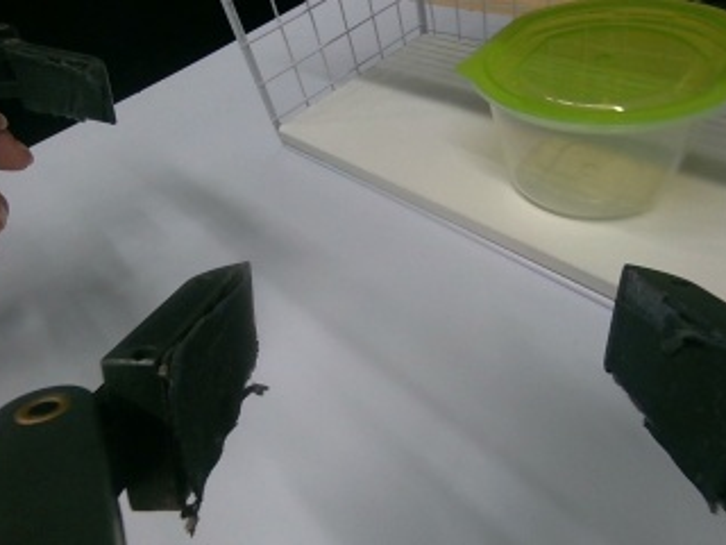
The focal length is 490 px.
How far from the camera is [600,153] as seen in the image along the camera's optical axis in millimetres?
184

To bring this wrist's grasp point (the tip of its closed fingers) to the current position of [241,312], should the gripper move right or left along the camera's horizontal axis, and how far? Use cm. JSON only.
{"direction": "left", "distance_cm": 3.4}

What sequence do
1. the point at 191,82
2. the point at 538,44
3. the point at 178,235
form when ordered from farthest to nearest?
the point at 191,82, the point at 178,235, the point at 538,44

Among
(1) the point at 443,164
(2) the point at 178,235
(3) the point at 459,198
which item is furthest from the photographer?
(2) the point at 178,235

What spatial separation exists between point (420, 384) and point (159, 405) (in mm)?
147

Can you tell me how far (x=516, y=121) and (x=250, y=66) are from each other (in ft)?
0.62

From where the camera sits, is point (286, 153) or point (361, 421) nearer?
point (361, 421)

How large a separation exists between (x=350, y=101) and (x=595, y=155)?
199mm

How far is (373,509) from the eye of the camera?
0.17 meters

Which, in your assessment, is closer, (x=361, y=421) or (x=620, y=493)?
(x=620, y=493)

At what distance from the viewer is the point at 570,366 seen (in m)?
0.19

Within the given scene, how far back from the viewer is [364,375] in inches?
8.20

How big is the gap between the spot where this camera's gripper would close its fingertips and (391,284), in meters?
0.13

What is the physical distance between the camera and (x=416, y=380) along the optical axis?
0.20m

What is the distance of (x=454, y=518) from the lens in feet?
0.53

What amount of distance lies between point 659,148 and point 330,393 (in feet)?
0.53

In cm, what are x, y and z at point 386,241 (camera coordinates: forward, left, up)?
(26.1, -1.3, 1.6)

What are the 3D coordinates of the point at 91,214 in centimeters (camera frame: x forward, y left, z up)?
(34.4, 18.6, 4.0)

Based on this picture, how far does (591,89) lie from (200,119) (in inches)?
12.45

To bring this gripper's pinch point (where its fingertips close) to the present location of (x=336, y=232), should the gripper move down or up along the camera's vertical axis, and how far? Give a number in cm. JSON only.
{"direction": "up", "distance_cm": 2.8}

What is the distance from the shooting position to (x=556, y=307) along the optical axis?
209mm

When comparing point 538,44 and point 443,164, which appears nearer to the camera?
point 538,44

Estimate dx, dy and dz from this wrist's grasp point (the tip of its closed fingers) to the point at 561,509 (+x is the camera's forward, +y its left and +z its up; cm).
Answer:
(4.5, -5.1, -7.1)

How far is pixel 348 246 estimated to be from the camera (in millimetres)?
265

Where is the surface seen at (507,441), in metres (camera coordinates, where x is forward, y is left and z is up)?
(0.176, -0.052, -0.061)

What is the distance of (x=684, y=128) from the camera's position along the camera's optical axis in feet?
0.58

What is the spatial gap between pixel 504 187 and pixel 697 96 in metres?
0.10
